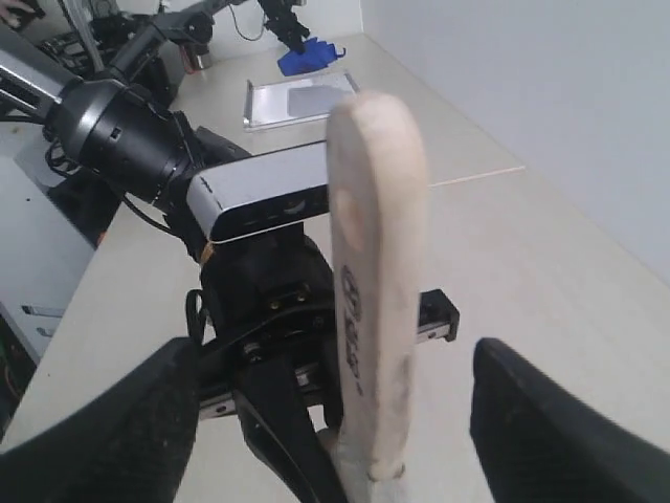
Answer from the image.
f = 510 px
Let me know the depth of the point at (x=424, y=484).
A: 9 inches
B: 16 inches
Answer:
B: 16 inches
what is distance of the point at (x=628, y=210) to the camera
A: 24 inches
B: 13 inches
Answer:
A: 24 inches
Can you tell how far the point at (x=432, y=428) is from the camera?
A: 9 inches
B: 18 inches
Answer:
B: 18 inches
